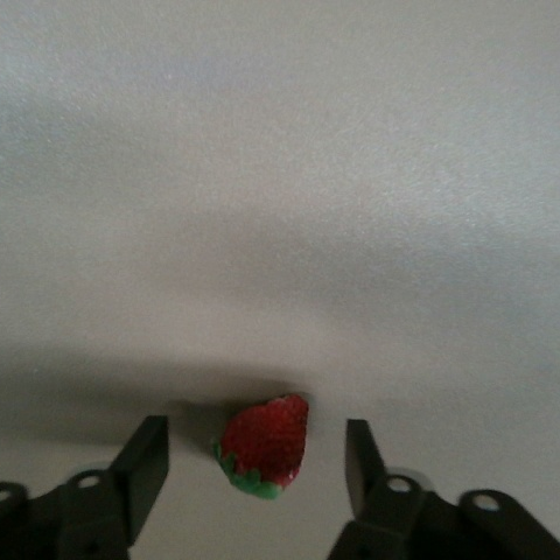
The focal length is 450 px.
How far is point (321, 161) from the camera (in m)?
0.153
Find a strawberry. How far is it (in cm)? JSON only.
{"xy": [259, 452], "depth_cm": 14.9}
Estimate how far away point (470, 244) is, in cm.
16.8
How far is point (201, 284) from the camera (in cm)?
15.6
